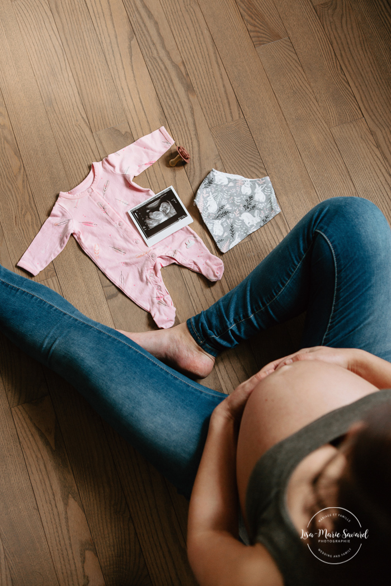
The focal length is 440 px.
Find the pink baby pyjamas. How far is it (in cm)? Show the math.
Pixel: (119, 230)
Edge pixels: (77, 185), (174, 317)
Apparent size = √((174 - 77)² + (317 - 185)²) = 164 px
Physical size ≈ 37.0 cm
Depth = focal length · physical size / apparent size = 440 · 37.0 / 164 = 99.3 cm
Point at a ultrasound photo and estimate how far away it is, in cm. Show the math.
Pixel: (160, 216)
Edge pixels: (137, 228), (182, 203)
Apparent size = √((182 - 137)² + (228 - 203)²) = 51 px
Physical size ≈ 11.7 cm
Depth = focal length · physical size / apparent size = 440 · 11.7 / 51 = 100.9 cm
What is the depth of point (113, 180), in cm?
101.9
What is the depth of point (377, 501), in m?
0.506
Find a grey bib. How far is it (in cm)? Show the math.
Pixel: (235, 206)
Edge pixels: (199, 211), (276, 200)
Apparent size = √((276 - 199)² + (211 - 200)²) = 78 px
Physical size ≈ 17.7 cm
Depth = focal length · physical size / apparent size = 440 · 17.7 / 78 = 99.8 cm
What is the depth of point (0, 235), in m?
1.003
